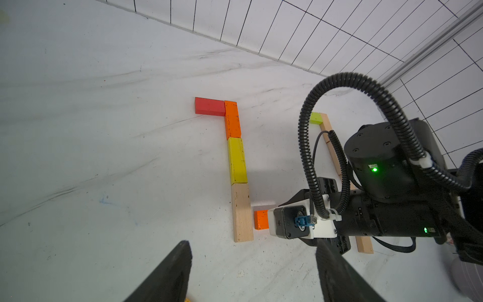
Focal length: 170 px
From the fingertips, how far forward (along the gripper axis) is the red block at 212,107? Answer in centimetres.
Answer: 29 centimetres
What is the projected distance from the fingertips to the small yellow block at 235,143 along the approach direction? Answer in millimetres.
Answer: 245 millimetres
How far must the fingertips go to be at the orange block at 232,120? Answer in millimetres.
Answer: 286 millimetres
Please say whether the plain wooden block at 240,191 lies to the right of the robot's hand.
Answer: no
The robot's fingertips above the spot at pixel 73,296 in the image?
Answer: yes
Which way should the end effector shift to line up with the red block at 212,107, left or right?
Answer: left
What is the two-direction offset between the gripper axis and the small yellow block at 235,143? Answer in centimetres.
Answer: left 3 centimetres, down 5 centimetres
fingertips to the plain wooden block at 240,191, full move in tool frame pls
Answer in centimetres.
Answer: left 2 centimetres, down 11 centimetres, forward 18 centimetres
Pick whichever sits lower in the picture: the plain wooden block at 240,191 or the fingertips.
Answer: the fingertips
